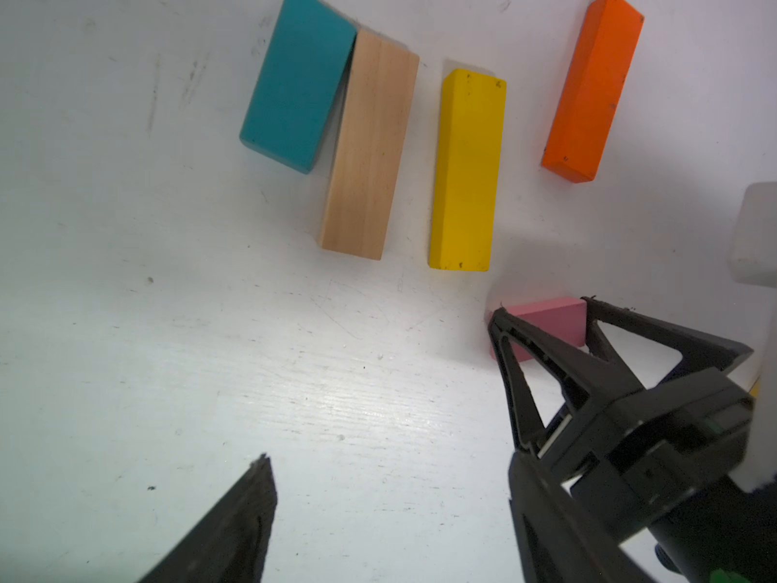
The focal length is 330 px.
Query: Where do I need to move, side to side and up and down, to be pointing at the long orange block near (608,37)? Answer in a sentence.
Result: You'd go 11.2 centimeters right and 12.1 centimeters up.
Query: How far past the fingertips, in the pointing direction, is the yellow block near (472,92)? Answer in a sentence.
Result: The yellow block near (472,92) is 11.7 centimeters ahead.
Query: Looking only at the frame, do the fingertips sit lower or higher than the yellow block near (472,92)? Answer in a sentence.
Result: The fingertips are lower in the frame.
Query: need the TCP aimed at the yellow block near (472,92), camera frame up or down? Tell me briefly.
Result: Direction: up.
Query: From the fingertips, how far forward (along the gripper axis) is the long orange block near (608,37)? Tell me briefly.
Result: Looks like 14.9 centimeters.
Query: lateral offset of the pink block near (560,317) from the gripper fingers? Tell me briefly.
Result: Close to 9.6 centimeters right.
